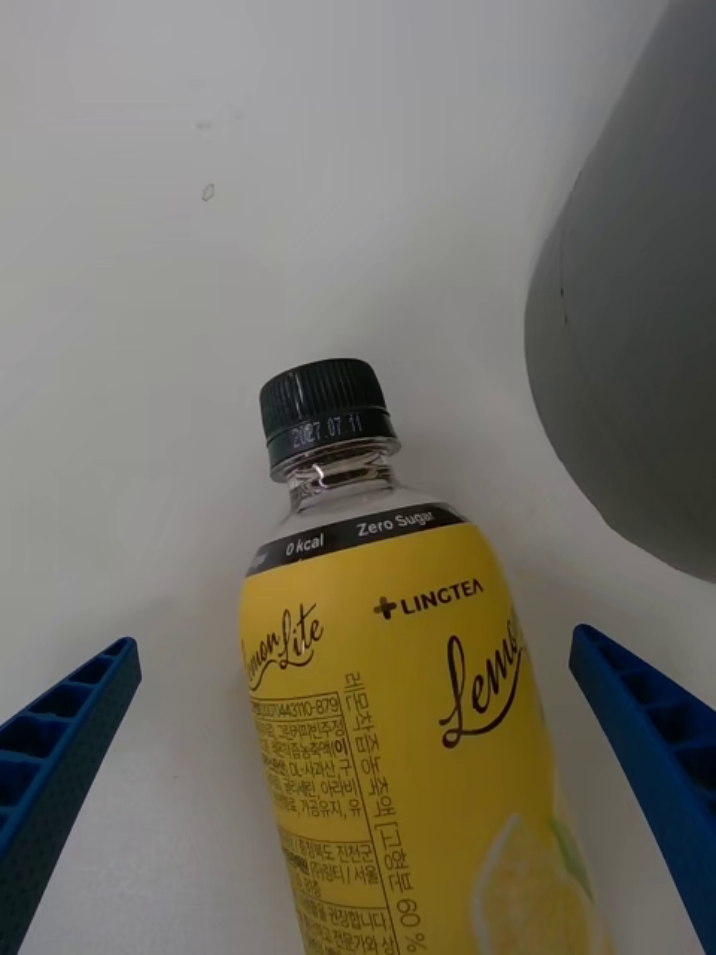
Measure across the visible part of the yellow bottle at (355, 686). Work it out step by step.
Real size: about 5.9 cm
Edges: (252, 715), (524, 640)
Apparent size = sqrt((524 - 252)^2 + (715 - 640)^2) = 282 px
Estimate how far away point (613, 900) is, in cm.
16.1
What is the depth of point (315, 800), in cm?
10.8
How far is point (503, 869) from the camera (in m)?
0.10
